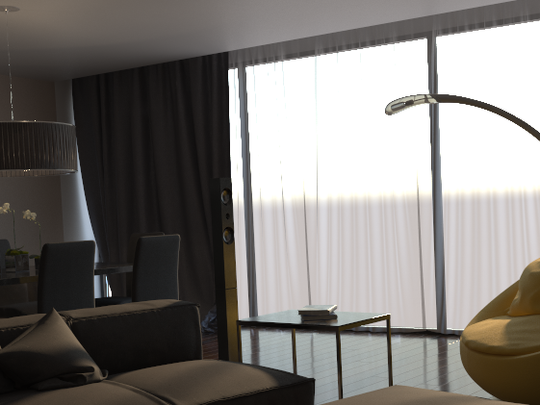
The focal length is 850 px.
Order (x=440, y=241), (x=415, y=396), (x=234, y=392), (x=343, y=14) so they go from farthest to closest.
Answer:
(x=440, y=241), (x=343, y=14), (x=234, y=392), (x=415, y=396)

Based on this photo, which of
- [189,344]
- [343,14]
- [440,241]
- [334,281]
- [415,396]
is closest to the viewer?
[415,396]

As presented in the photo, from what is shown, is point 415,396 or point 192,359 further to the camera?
point 192,359

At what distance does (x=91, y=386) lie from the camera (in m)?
3.19

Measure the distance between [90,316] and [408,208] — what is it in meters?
3.89

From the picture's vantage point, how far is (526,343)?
158 inches

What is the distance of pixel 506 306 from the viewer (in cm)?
501

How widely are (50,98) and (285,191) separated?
2.72 metres

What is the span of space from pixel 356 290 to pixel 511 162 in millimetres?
1722

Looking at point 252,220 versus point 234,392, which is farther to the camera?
point 252,220

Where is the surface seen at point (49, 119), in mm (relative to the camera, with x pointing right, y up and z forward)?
(-2219, 828, 8642)

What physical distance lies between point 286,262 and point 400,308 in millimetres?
1206

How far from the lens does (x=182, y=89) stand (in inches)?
319

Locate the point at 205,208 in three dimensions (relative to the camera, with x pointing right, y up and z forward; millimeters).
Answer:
(-607, -58, 8016)

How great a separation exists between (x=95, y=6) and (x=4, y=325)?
9.52ft

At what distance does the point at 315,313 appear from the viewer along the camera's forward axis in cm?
398

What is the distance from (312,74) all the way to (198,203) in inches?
64.6

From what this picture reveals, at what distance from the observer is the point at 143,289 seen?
5.31 meters

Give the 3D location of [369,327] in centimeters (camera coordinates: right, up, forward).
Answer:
(86, -109, 732)

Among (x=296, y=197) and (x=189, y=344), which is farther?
(x=296, y=197)

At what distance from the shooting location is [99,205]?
29.1ft

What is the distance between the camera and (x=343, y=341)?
22.4 feet

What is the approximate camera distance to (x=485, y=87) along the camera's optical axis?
6.76 m
